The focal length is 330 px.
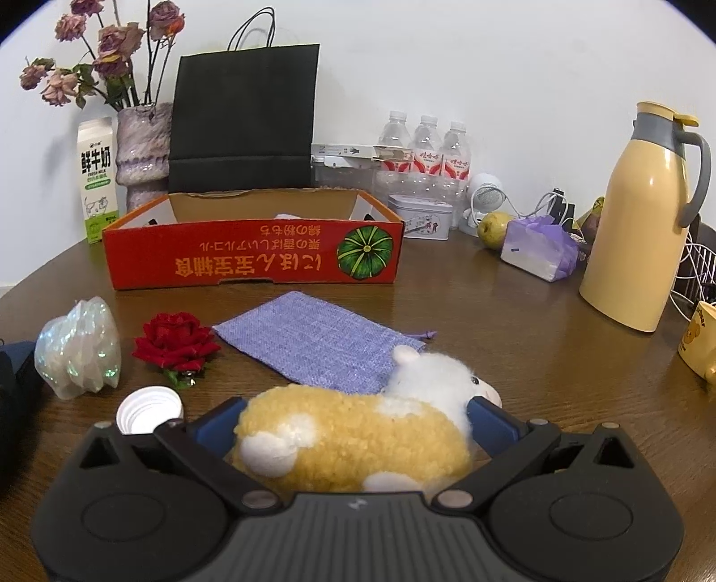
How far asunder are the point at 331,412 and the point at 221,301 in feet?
0.787

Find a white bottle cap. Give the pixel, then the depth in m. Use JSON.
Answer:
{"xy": [150, 409], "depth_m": 0.155}

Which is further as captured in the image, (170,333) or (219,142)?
(219,142)

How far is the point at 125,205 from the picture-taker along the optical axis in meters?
0.516

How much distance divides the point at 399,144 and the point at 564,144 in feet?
1.384

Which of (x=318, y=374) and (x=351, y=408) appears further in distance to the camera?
(x=318, y=374)

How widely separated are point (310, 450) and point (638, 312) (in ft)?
1.462

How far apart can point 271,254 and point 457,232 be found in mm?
443

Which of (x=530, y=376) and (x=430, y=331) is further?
(x=430, y=331)

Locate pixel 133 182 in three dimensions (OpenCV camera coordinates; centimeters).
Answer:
(-40.2, -25.3, 45.6)

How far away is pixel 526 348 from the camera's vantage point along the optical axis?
27.7 centimetres

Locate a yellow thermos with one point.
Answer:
(644,219)

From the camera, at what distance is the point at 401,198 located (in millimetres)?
539

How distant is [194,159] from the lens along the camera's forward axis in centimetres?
47.0

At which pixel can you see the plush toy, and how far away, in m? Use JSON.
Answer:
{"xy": [358, 434], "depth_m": 0.096}

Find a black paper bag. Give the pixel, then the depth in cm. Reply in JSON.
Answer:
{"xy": [244, 117], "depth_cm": 44.8}

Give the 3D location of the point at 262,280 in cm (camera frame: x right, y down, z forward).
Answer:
(-10.1, -4.5, 33.8)

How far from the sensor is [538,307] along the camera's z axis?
35.9 cm

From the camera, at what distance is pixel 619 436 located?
6.8 centimetres

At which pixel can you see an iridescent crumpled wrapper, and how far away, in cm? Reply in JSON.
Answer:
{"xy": [78, 353], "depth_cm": 14.5}

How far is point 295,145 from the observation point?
47.9cm

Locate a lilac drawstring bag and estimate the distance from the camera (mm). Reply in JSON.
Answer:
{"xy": [318, 344], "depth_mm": 248}

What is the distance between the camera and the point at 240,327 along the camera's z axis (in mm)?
257
